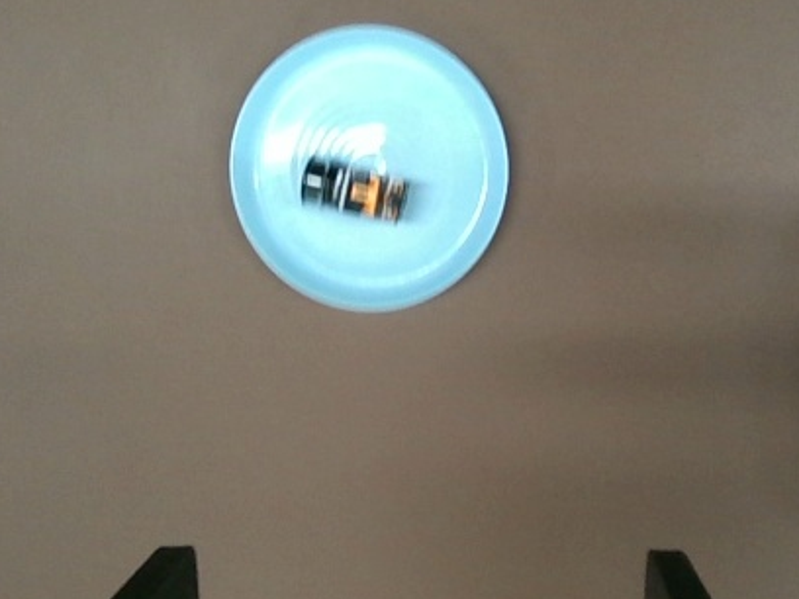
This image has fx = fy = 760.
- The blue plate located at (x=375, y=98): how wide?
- It measures about 0.185 m.
